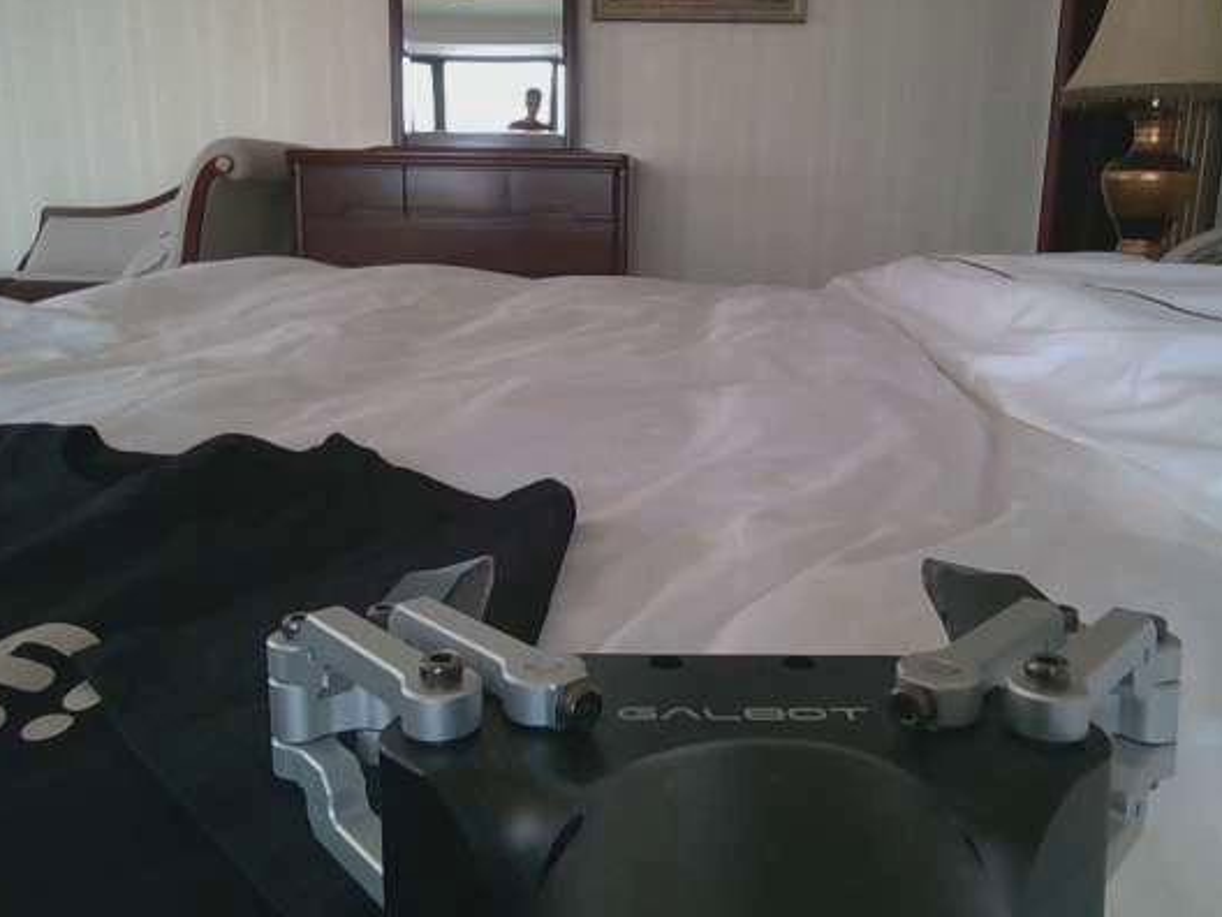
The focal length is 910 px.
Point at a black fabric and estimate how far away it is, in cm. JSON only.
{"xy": [151, 811], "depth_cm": 25.5}
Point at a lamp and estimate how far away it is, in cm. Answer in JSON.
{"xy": [1165, 47], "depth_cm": 201.1}
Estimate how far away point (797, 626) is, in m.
0.35
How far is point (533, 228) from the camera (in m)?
3.04
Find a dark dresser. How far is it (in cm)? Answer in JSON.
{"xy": [531, 211], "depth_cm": 303.2}
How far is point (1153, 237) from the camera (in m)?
2.22
